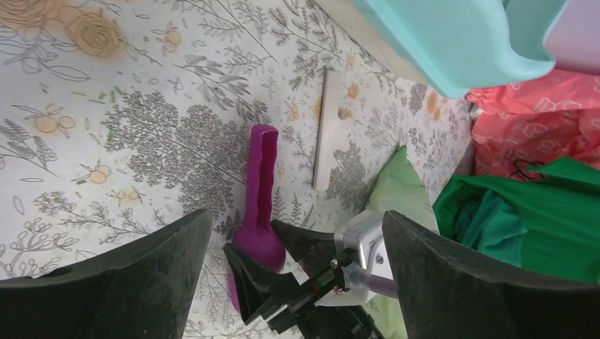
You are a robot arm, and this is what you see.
to reach the purple scoop do the jaws go right? Yes or no? Answer: no
In the direction the gripper is pointing, how far off is the purple scoop in inches? Tell me briefly. Answer: 2.6 inches more.
